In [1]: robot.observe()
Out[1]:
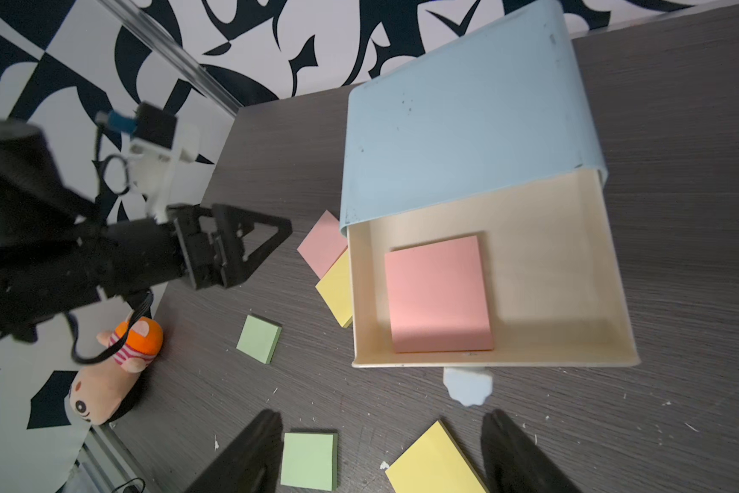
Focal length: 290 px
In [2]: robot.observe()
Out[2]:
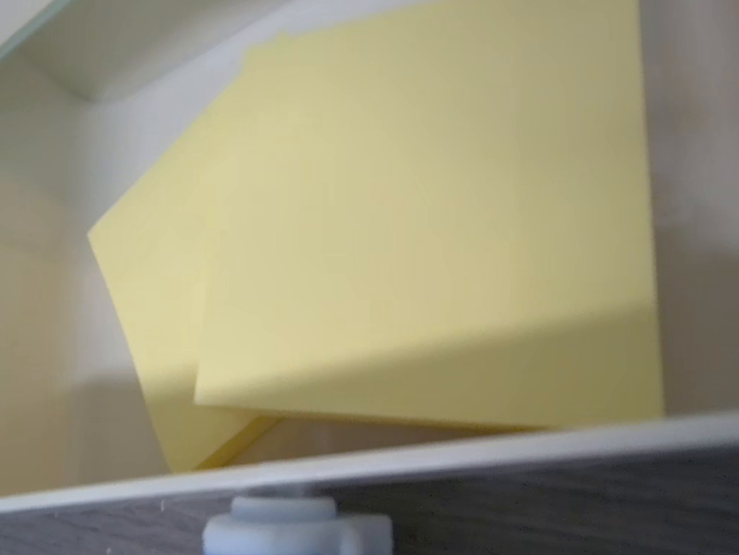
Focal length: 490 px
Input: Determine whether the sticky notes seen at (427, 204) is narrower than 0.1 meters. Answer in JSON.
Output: {"estimate": true}
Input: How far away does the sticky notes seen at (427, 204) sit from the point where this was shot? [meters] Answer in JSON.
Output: {"estimate_m": 0.082}
